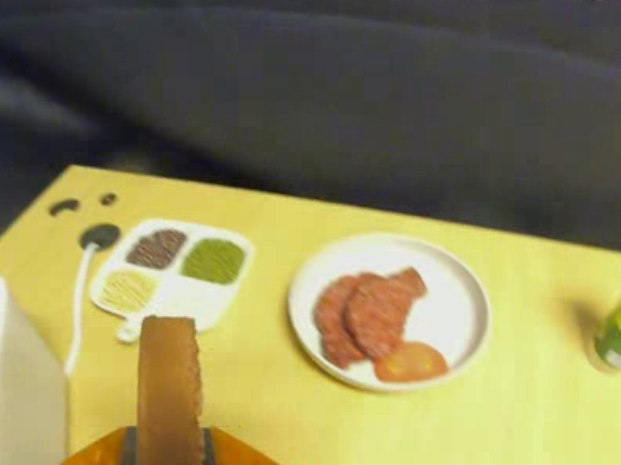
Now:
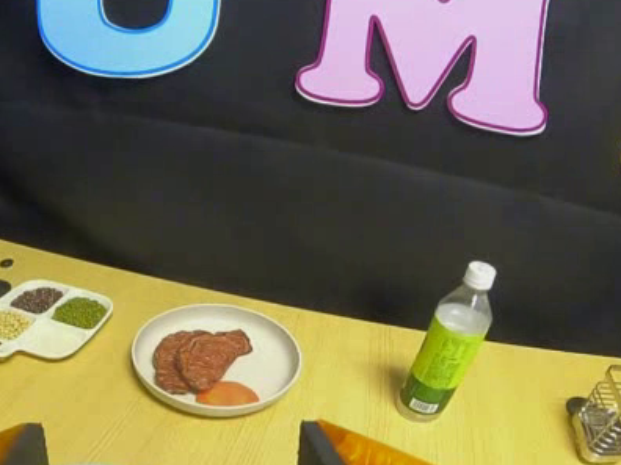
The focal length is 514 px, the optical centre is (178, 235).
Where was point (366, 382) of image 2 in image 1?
[554, 326]
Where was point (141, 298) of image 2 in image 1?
[283, 230]
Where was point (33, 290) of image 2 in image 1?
[150, 235]
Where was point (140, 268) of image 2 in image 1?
[273, 186]
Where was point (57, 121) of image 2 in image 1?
[144, 26]
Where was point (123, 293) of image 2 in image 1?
[259, 226]
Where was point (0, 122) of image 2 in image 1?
[72, 36]
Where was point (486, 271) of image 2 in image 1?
out of view
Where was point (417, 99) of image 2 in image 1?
out of view
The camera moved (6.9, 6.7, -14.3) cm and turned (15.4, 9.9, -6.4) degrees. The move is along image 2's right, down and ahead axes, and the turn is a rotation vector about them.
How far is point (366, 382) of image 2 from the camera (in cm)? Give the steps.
Match in image 1: (554, 326)
Lens distortion: too large to triangulate
Depth by eye ≈ 58.7 cm
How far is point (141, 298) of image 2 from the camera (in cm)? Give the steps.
Match in image 1: (283, 230)
Lens distortion: too large to triangulate
Depth by eye ≈ 77.0 cm
